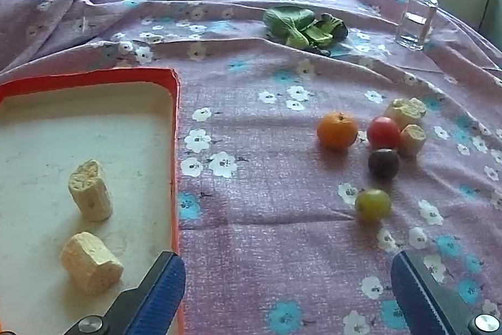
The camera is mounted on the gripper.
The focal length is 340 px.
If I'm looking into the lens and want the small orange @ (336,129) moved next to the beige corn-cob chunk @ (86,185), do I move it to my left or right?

right

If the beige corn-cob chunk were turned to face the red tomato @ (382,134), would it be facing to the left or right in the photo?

right

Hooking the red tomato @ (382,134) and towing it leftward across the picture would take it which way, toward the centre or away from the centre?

toward the centre

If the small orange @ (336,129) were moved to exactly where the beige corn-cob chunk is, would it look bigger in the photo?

yes

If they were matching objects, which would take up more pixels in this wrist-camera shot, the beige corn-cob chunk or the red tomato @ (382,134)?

the beige corn-cob chunk

